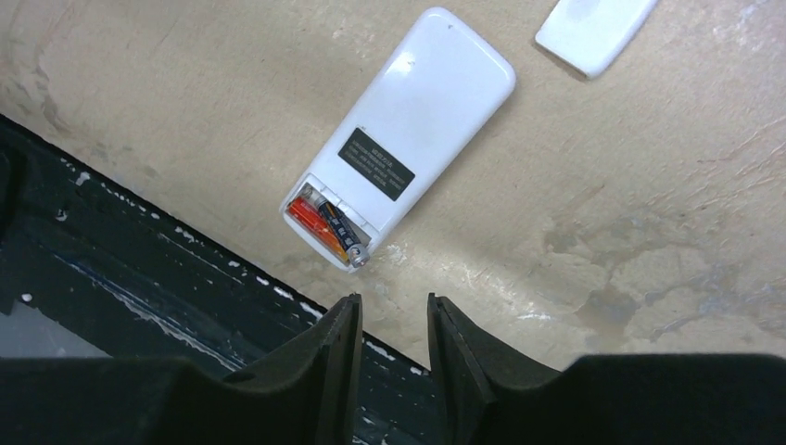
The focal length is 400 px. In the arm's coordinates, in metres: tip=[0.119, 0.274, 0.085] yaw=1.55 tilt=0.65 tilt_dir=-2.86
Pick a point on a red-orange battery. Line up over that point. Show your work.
Red-orange battery: at (301, 210)
Spot straight below the gripper: (426, 249)
Offset right in the picture: about -0.064 m
Offset up in the picture: about 0.022 m
Picture right, in the arm's axes = (cos(yaw), sin(yaw)) = (cos(1.55), sin(1.55)) = (0.021, 1.000)
Picture up, in the arm's axes = (-sin(yaw), cos(yaw)) = (-1.000, 0.021)
Move = offset right * picture right + offset up * picture up = -0.064 * (0.021, 1.000) + 0.022 * (-1.000, 0.021) = (-0.023, -0.064) m
New position = tip + move = (0.119, 0.274) + (-0.023, -0.064) = (0.096, 0.210) m
Length of the move = sqrt((-0.023)^2 + (-0.064)^2) = 0.068 m
Lined up to begin with (within 0.02 m)? 0.068 >= 0.02, so no
